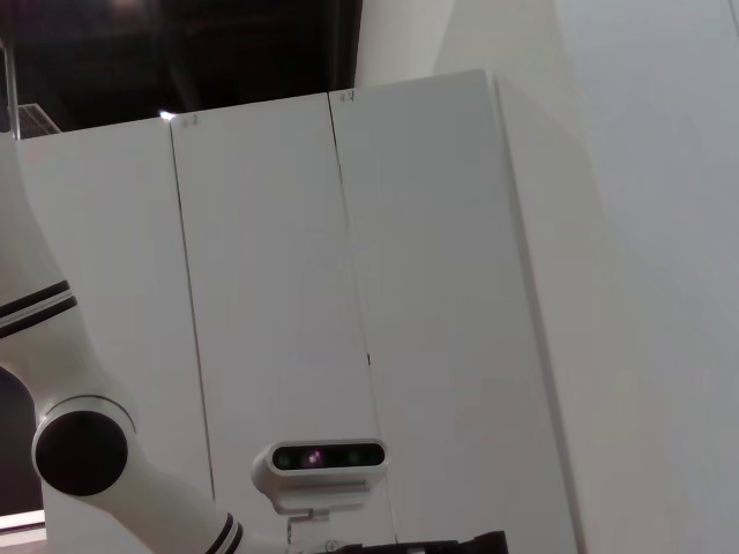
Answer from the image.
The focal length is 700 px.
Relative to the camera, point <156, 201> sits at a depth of 1.4 meters.
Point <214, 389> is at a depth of 1.3 meters.
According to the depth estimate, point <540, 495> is 1.3 meters from the camera.
